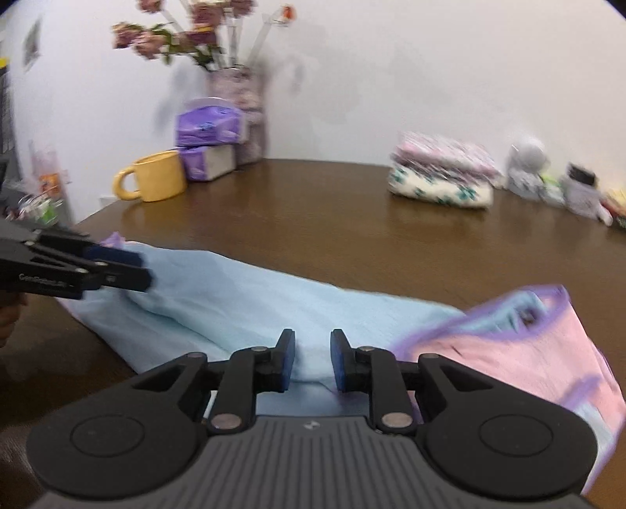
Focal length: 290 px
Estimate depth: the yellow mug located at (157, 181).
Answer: 0.461 m from the camera.
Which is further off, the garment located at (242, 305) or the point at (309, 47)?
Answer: The point at (309, 47) is deeper.
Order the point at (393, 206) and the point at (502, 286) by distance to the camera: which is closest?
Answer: I'd say the point at (502, 286).
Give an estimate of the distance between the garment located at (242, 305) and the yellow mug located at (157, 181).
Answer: My estimate is 0.377 m.
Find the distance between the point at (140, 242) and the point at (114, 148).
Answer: Just about 0.916 m.
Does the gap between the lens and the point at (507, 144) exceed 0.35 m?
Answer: Yes
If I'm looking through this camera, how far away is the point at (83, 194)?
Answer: It's 1.138 m away.
